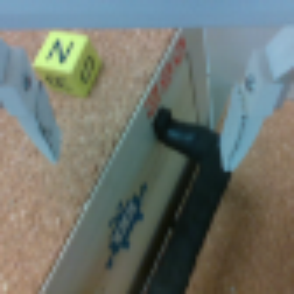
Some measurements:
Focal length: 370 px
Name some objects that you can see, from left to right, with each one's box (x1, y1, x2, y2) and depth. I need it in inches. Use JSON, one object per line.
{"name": "yellow letter cube", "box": [35, 32, 102, 98], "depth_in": 10.6}
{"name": "cardboard box", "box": [42, 32, 210, 294], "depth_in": 13.2}
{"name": "black plastic handle", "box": [147, 108, 231, 294], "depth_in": 13.0}

